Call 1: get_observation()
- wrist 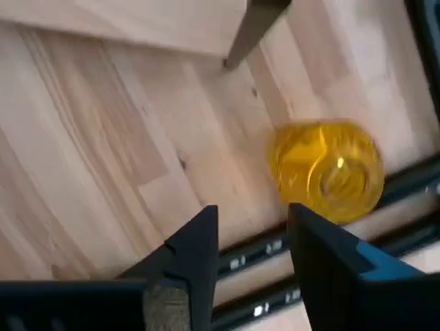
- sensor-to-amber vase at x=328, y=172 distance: 0.179 metres
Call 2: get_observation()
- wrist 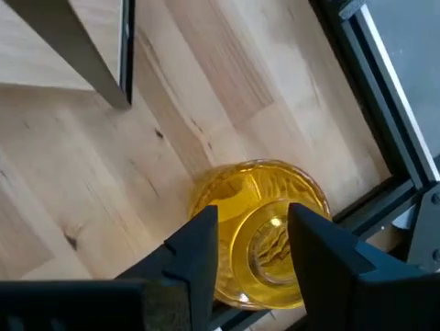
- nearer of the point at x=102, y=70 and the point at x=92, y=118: the point at x=102, y=70
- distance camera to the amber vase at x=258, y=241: 0.129 metres
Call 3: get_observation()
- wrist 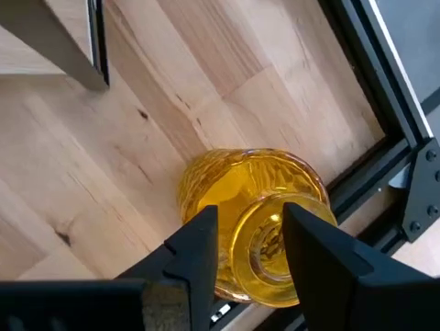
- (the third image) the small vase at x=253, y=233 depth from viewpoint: 0.110 metres
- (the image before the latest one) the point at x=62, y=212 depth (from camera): 0.192 metres
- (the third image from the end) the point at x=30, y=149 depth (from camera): 0.264 metres
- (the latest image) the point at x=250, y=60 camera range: 0.200 metres
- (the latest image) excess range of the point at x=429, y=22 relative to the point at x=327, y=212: 1.130 metres
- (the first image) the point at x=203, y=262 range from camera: 0.070 metres
